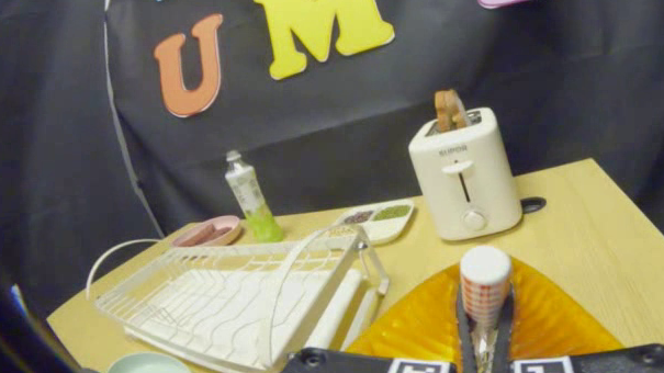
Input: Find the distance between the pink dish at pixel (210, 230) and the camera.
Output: Roughly 87.8 cm.
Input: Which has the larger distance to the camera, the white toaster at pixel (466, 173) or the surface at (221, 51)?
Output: The surface at (221, 51) is farther.
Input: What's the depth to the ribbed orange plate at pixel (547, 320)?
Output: That's 8.6 cm.
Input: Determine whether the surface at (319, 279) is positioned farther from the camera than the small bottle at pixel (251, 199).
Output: no
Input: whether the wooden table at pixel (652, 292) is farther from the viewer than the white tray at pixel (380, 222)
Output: no
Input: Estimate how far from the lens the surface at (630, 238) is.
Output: Depth: 26.5 cm.
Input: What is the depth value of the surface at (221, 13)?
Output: Looks like 86.7 cm.
